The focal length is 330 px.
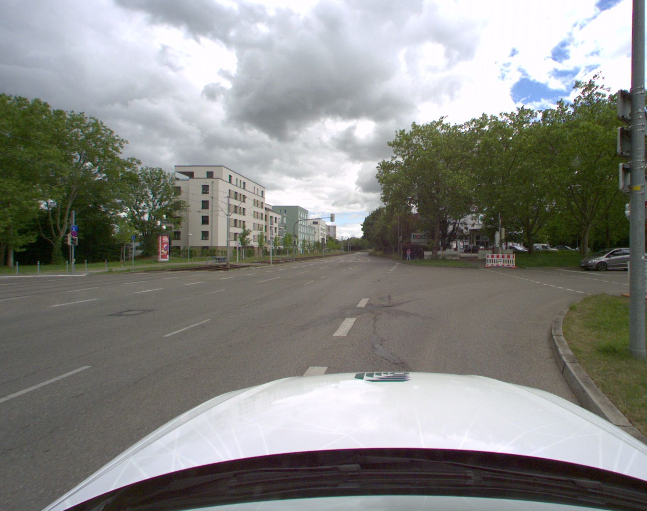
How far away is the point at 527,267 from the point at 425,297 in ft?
59.1

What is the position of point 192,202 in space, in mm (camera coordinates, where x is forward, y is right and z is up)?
(67307, -23632, 9863)

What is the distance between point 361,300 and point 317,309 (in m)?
1.75

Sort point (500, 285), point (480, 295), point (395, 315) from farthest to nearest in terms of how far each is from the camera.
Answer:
point (500, 285)
point (480, 295)
point (395, 315)

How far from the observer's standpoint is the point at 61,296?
1385 cm

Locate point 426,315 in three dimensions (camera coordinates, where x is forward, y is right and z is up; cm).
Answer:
(738, 241, -134)

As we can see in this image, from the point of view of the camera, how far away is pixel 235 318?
7.90 meters

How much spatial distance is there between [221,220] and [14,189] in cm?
3472

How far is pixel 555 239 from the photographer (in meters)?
50.6

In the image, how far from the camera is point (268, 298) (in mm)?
11041

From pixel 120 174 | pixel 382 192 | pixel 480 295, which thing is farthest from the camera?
pixel 120 174

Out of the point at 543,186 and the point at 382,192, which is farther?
the point at 382,192

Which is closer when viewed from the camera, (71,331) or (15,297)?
(71,331)

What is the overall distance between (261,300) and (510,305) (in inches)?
282

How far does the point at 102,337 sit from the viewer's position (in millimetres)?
6901

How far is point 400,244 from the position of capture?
147ft

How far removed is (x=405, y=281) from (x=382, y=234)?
4462cm

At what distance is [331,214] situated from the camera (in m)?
44.2

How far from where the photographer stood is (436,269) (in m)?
24.3

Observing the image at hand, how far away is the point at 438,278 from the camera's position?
16.2 m

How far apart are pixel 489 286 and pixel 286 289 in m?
7.97

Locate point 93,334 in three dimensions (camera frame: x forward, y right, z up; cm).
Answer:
(711, -418, -145)

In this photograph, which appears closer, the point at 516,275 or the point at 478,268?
the point at 516,275
